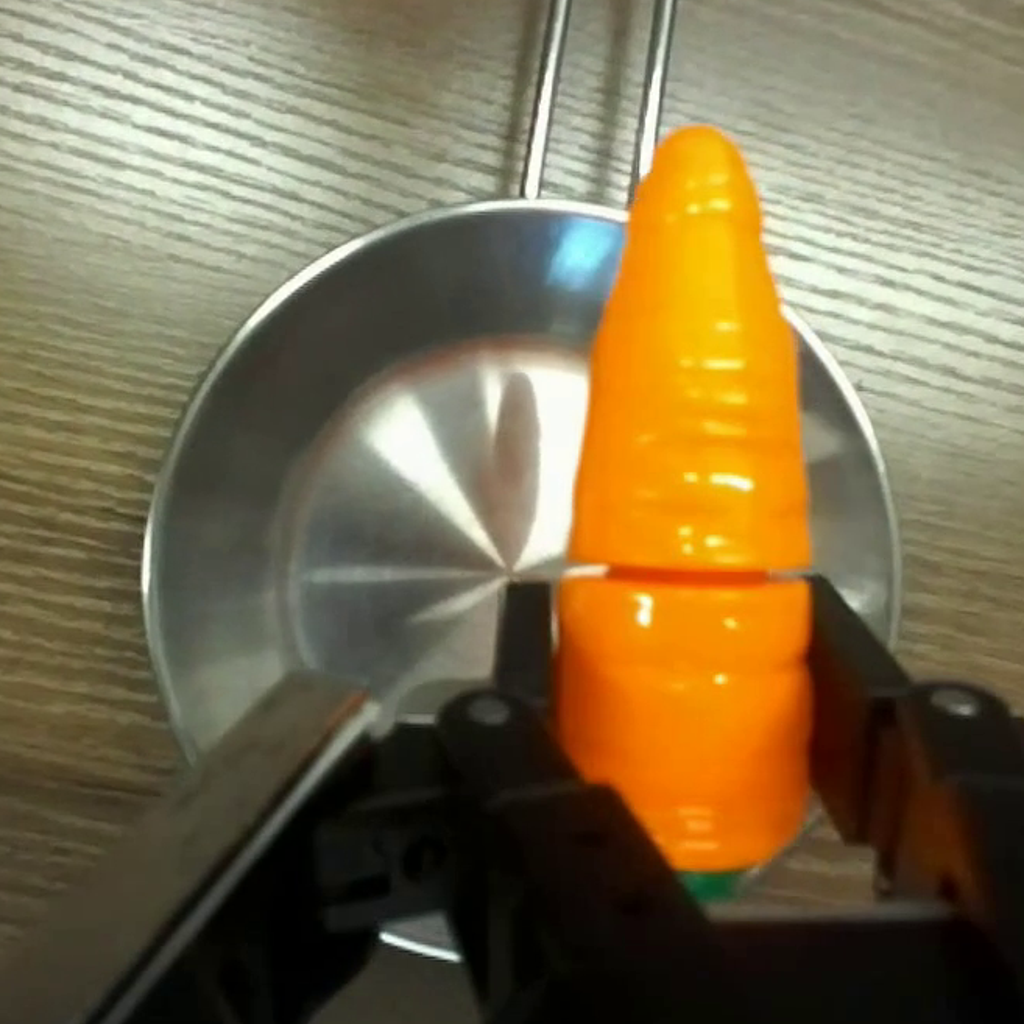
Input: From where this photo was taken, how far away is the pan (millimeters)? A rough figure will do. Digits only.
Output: 232
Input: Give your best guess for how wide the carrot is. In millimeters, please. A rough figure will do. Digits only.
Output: 30
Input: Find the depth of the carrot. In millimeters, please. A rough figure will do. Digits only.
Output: 143
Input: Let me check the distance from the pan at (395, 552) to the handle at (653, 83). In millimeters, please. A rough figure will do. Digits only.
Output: 111
